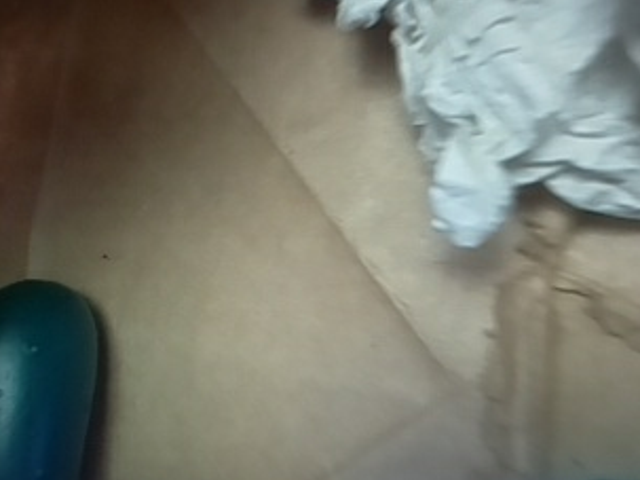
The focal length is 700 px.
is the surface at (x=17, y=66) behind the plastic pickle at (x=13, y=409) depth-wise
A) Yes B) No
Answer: A
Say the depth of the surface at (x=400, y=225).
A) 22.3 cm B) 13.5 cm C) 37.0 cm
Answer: B
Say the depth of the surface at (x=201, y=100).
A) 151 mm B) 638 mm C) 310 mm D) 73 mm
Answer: A
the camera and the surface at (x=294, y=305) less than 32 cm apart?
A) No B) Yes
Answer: B
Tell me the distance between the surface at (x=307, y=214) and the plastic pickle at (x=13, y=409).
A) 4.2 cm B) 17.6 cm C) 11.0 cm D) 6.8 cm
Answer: D
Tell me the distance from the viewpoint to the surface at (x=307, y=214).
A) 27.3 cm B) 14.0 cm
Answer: B
